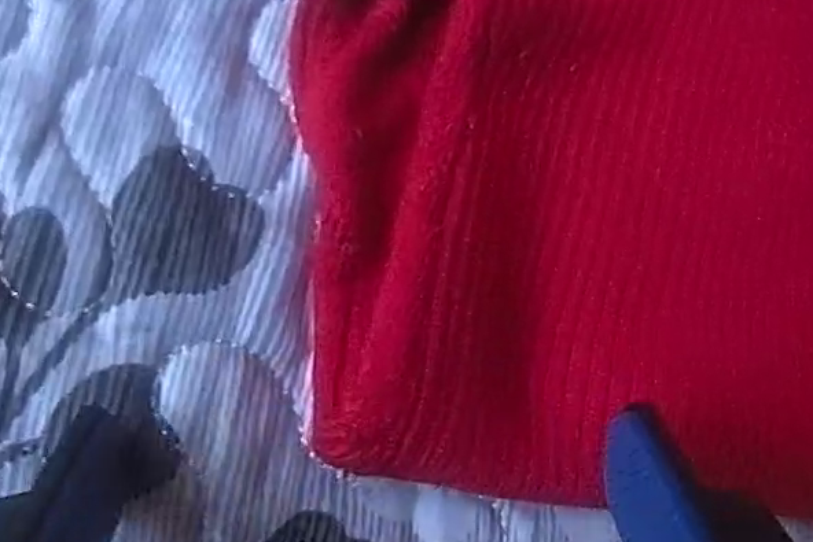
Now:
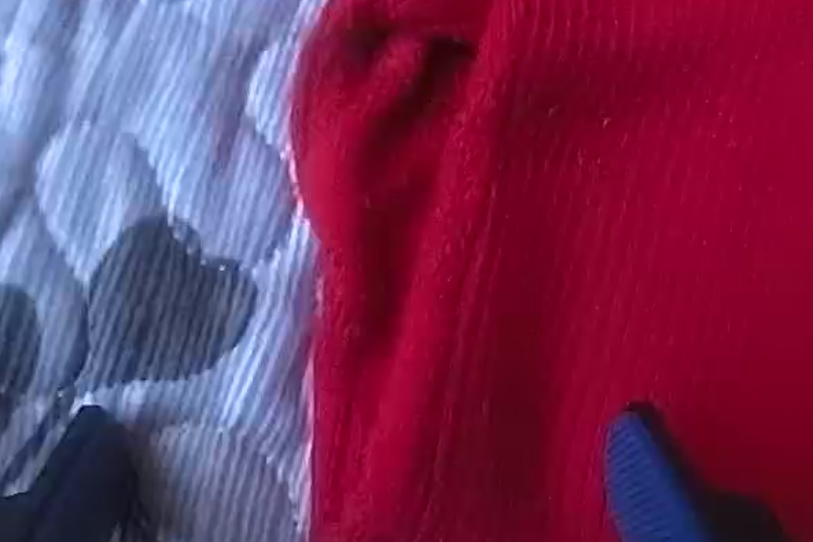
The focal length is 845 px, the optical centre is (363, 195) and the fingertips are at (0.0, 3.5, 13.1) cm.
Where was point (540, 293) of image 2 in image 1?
[518, 215]
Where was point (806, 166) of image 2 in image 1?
[763, 112]
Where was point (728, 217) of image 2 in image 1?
[690, 154]
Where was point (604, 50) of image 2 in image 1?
[570, 0]
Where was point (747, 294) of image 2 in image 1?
[711, 224]
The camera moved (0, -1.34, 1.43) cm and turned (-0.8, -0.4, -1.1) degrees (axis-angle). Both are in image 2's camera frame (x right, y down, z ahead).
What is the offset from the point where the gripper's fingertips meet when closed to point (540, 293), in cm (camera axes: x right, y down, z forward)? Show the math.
Match in image 1: (518, 215)
Lens distortion: small
With the camera's turn undone = (518, 215) rotated by (0.8, 0.4, 1.1) degrees = (524, 206)
Disparity in y = 206 - 293 = -87 px
Pixels from centre = 206 - 195 = 11 px
Depth = (focal length × move down - pixels from centre × move ahead) / disparity = (845 × (-1.34) - 11 × 1.43) / (-87) = (-1132.3 - 15.73) / (-87) = -1148.03 / (-87) = 13.2 cm
Right of the camera = (x - centre x) × depth / focal length = (540 - 363) × 13.2 / 845 = 2.8 cm
Down from the camera = (y - centre y) × depth / focal length = (293 - 195) × 13.2 / 845 = 1.5 cm
From the fingertips = (right, down, depth) - fingertips = (2.8, 1.5, 13.2) - (0.0, 3.5, 13.1) = (2.8, -2.0, 0.1) cm
If I closed now, would that point be between the fingertips? no
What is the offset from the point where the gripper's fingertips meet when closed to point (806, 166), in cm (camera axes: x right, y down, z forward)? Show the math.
Match in image 1: (763, 112)
Lens distortion: too large to triangulate
Depth by eye ≈ 15.3 cm
Right of the camera ≈ 8.9 cm
Down from the camera ≈ -0.6 cm
From the fingertips = (right, down, depth) - fingertips = (8.9, -0.6, 15.3) - (0.0, 3.5, 13.1) = (8.9, -4.1, 2.2) cm
If I closed now, would that point be between the fingertips? no
